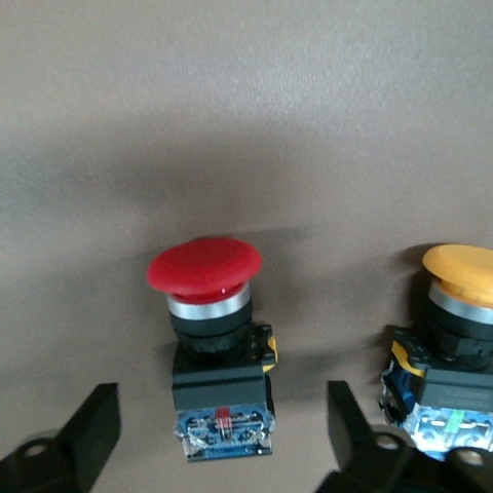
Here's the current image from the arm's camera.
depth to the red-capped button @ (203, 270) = 5.0 inches
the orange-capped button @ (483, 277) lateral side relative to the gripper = right
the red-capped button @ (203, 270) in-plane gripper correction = left by 0.2 inches and up by 2.2 inches
